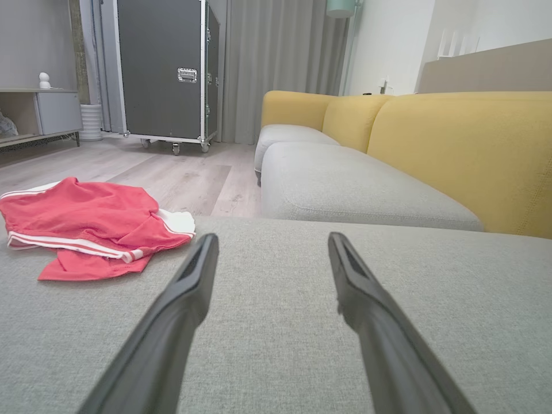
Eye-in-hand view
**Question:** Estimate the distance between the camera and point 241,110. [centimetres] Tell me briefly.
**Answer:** Maybe 363.0 cm.

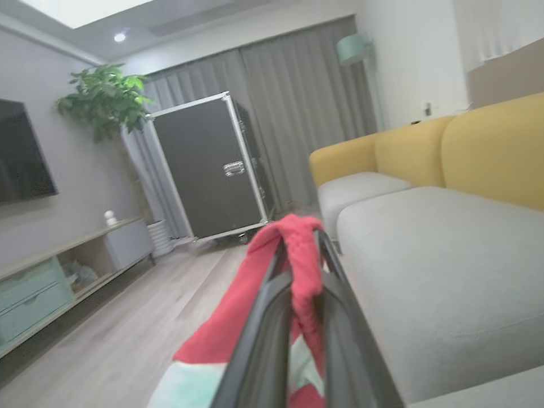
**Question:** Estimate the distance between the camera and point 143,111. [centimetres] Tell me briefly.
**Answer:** Maybe 293.9 cm.

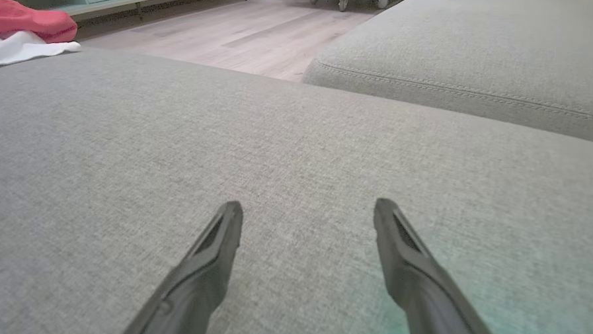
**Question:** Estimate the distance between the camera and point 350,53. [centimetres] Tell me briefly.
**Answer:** Maybe 45.8 cm.

